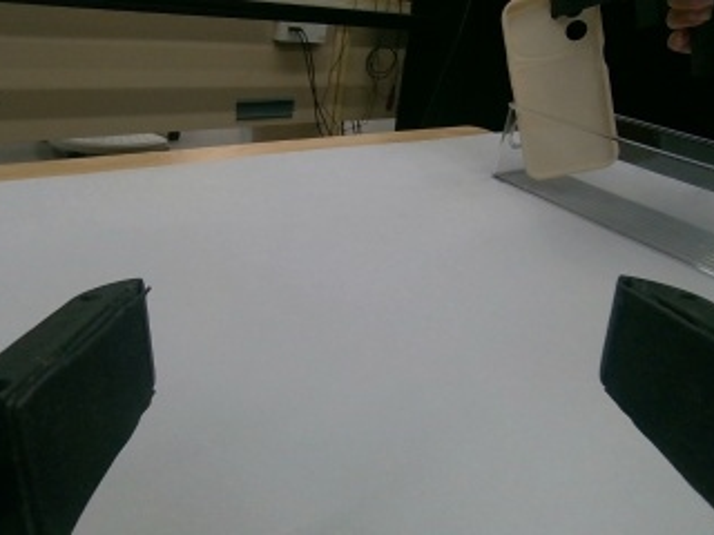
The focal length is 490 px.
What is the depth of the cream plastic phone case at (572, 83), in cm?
44.4
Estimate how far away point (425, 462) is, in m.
0.184
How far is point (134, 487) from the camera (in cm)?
16.3
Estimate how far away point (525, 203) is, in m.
0.438
